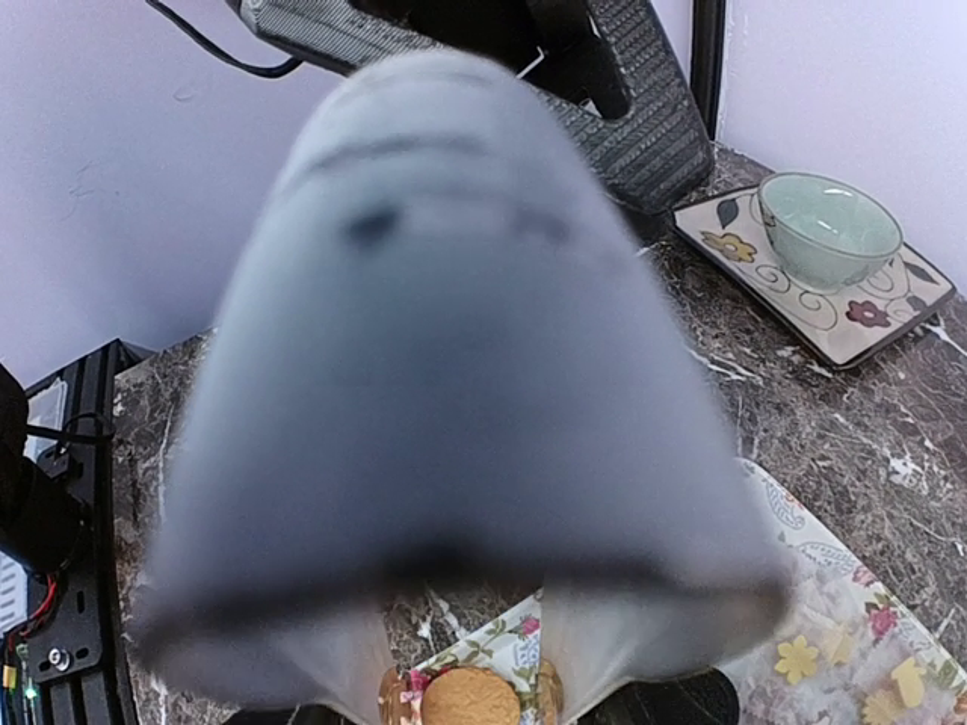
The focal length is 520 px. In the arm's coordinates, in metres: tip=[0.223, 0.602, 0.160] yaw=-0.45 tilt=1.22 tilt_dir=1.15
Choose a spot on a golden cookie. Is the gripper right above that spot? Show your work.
Golden cookie: pixel (469, 695)
Spot straight below the gripper: (502, 704)
Offset right in the picture ~ -0.016 m
Offset up in the picture ~ 0.005 m
Picture right, in the arm's axes = (cos(yaw), sin(yaw)) = (cos(-0.45), sin(-0.45)) = (0.900, -0.435)
Picture up, in the arm's axes = (-sin(yaw), cos(yaw)) = (0.435, 0.900)
Move = offset right * picture right + offset up * picture up = -0.016 * (0.900, -0.435) + 0.005 * (0.435, 0.900) = (-0.012, 0.011) m
New position = tip + move = (0.223, 0.602) + (-0.012, 0.011) = (0.211, 0.613) m
Length of the move = sqrt((-0.012)**2 + 0.011**2) = 0.016 m
Lined up (within 0.02 m)? 0.016 < 0.02, so yes
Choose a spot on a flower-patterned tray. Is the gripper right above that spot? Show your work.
Flower-patterned tray: pixel (851, 323)
Spot straight below the gripper: (502, 704)
Offset right in the picture ~ 0.270 m
Offset up in the picture ~ 0.209 m
Picture right, in the arm's axes = (cos(yaw), sin(yaw)) = (cos(-0.45), sin(-0.45)) = (0.900, -0.435)
Picture up, in the arm's axes = (-sin(yaw), cos(yaw)) = (0.435, 0.900)
Move = offset right * picture right + offset up * picture up = 0.270 * (0.900, -0.435) + 0.209 * (0.435, 0.900) = (0.334, 0.071) m
New position = tip + move = (0.223, 0.602) + (0.334, 0.071) = (0.557, 0.673) m
Length of the move = sqrt(0.334**2 + 0.071**2) = 0.341 m
Lined up (within 0.02 m)? 0.341 >= 0.02, so no
